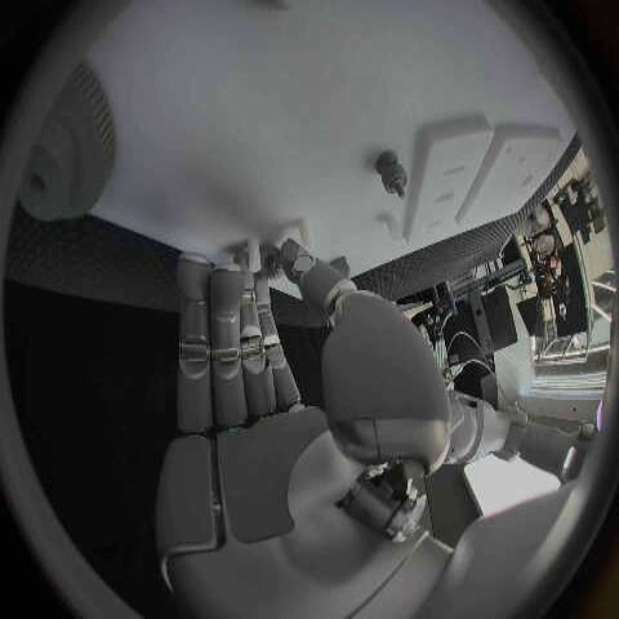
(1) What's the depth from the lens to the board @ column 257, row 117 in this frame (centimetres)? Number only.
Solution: 5.1
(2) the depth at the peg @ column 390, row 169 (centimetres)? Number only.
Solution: 7.5
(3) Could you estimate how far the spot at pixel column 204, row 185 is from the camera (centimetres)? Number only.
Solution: 7.0
